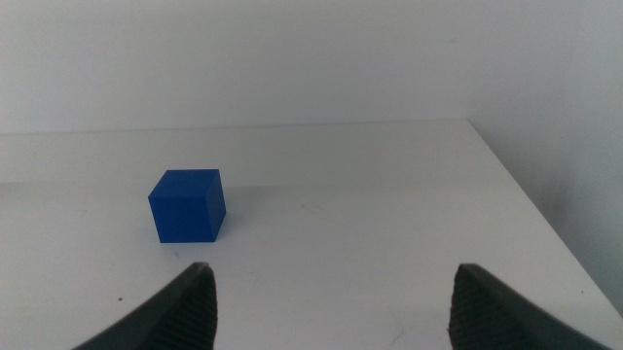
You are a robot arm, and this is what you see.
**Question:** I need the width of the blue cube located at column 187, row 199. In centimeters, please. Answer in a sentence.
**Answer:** To grasp the blue cube located at column 187, row 199, the gripper must open about 6.9 cm.

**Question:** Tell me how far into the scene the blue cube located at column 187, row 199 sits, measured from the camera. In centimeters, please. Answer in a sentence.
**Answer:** From where the picture was taken, the blue cube located at column 187, row 199 is about 38.8 cm away.

